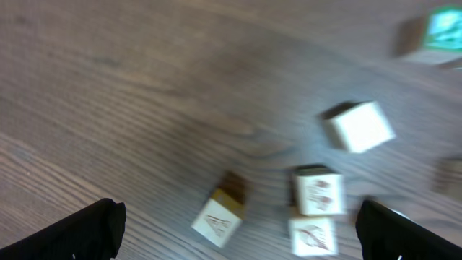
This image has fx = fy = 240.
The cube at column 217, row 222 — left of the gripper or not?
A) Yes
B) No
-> A)
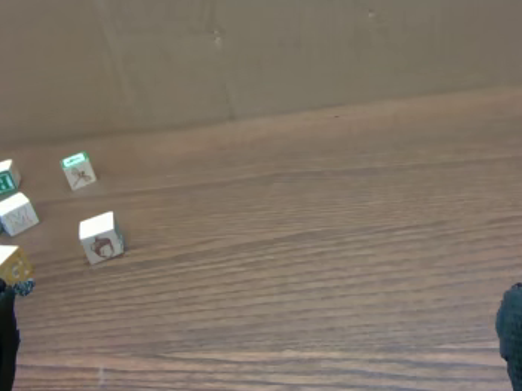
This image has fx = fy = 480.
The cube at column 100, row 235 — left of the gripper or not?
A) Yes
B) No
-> A)
